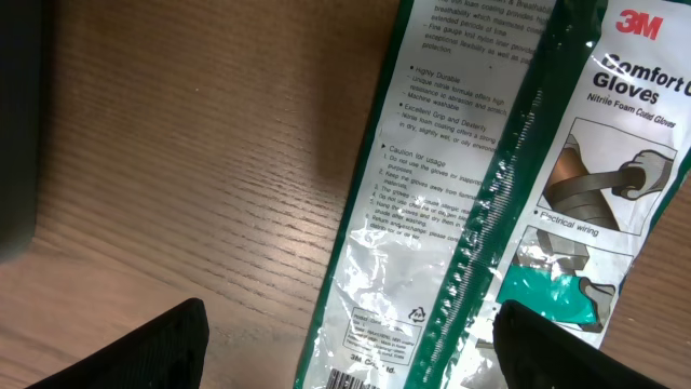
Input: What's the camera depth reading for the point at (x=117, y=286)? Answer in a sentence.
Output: From the lens, the point at (x=117, y=286) is about 19.1 cm away.
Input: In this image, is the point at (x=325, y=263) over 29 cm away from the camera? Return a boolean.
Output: false
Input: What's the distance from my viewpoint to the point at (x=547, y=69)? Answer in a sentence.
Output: Looking through the camera, the point at (x=547, y=69) is about 14.3 cm away.
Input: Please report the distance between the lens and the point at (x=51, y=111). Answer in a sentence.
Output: The point at (x=51, y=111) sits 17.0 cm from the camera.
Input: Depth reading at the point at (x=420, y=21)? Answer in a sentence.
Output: The point at (x=420, y=21) lies at roughly 14.8 cm from the camera.
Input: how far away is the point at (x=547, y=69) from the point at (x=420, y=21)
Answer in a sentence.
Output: Measured in 3D, the distance from the point at (x=420, y=21) to the point at (x=547, y=69) is 5.6 cm.
